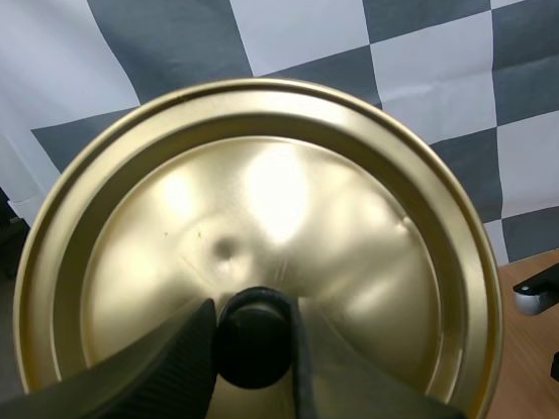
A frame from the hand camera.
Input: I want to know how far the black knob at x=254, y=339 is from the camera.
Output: 11.5 cm
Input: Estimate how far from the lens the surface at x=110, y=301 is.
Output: 15.4 cm
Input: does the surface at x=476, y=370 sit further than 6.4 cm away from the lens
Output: yep
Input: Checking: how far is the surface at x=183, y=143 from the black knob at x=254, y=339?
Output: 8.0 cm
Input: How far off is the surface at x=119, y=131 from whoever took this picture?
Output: 14.9 cm
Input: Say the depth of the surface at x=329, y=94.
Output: 14.6 cm
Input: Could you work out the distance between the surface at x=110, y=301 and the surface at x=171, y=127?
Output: 7.1 cm
